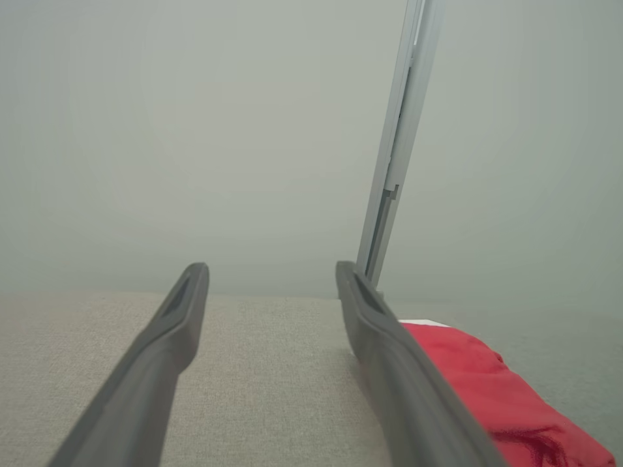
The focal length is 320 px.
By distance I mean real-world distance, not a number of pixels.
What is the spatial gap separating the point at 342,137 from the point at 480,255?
0.46 meters

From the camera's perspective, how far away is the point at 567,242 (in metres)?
0.86

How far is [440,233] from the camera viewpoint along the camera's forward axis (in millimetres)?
795

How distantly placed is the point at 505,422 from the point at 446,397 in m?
0.21

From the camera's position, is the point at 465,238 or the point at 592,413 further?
the point at 465,238

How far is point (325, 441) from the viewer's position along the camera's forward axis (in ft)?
0.78

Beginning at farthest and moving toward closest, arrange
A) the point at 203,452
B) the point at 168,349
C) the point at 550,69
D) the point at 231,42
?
the point at 550,69 > the point at 231,42 > the point at 203,452 > the point at 168,349

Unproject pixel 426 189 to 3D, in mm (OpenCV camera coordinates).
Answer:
(259, -99, 754)

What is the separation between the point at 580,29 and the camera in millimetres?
690

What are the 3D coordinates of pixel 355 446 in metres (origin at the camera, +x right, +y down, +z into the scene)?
(0.034, 0.162, 0.239)

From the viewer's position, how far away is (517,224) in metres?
0.82

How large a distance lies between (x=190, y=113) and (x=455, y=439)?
0.65 m

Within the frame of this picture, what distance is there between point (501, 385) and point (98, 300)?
455mm

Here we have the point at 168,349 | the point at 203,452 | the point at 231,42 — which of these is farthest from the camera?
the point at 231,42

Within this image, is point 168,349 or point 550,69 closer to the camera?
point 168,349

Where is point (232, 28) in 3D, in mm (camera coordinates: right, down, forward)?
(-139, -364, 566)

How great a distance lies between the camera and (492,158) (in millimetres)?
753

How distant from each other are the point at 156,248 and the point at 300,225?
31.5cm

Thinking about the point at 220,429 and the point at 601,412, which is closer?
the point at 220,429

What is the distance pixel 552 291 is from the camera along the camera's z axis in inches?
35.54

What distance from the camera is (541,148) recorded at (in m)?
0.76

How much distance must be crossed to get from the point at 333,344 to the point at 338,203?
0.41m

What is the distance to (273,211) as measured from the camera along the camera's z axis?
69.0 cm
